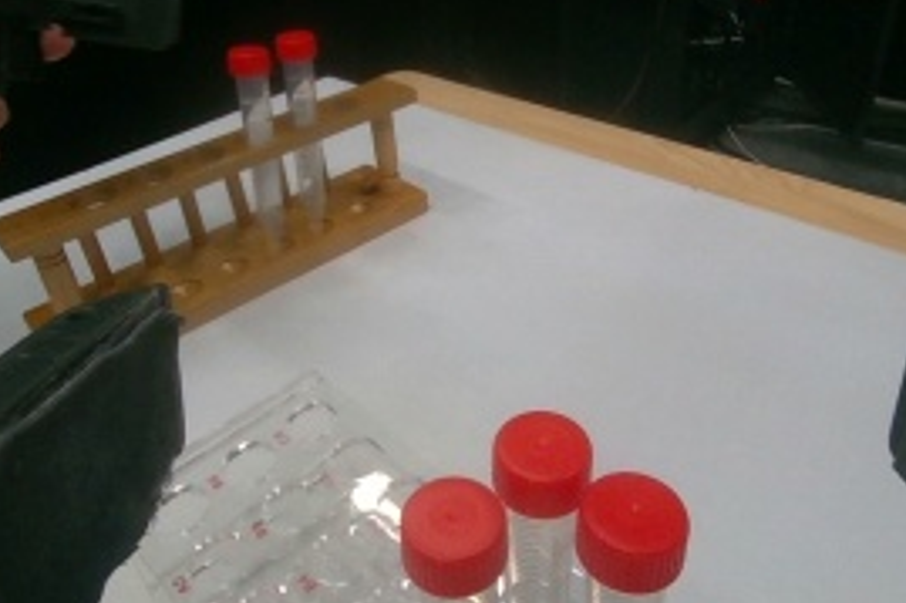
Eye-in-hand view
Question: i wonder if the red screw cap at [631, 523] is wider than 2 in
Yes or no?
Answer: No

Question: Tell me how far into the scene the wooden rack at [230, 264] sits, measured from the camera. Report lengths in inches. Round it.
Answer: That's 17 in.

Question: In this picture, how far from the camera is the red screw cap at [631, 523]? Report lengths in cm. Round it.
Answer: 14 cm, roughly.

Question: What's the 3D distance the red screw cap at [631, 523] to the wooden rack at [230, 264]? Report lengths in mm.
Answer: Close to 344 mm.

